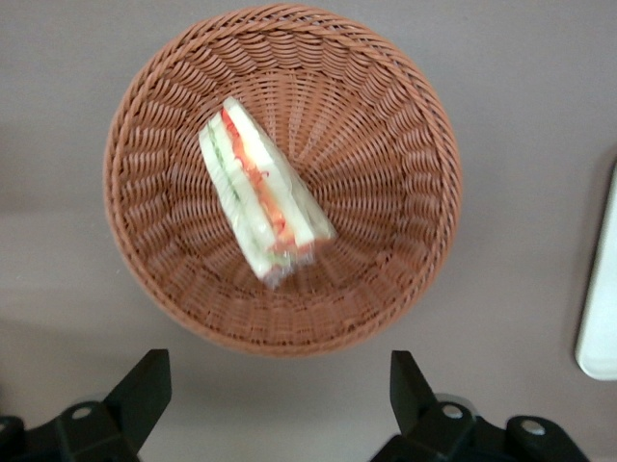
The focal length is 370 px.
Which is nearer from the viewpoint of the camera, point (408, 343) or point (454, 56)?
point (454, 56)

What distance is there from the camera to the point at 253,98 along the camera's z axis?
0.32 meters

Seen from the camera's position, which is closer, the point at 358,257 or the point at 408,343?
the point at 358,257

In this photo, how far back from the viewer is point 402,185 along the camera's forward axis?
342 mm

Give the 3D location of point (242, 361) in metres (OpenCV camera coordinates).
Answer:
(-0.077, 0.141, 0.420)

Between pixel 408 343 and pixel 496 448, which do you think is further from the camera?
pixel 408 343

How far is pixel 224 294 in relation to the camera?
37.2cm

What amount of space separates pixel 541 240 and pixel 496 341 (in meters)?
0.12

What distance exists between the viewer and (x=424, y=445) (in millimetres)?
85

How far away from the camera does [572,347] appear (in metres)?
0.42

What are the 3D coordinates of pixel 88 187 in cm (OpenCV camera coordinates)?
(-21.4, -4.7, 35.7)

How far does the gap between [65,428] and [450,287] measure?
36.2 cm

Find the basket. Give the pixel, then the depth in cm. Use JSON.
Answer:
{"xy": [386, 192], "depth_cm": 34.4}

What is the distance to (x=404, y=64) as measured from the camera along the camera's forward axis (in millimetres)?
271

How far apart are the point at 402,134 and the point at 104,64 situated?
265mm

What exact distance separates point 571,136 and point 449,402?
0.34 m

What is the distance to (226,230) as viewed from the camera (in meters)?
0.36

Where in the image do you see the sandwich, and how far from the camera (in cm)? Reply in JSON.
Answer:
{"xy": [259, 197], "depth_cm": 25.7}

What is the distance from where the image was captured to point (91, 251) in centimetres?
37.8
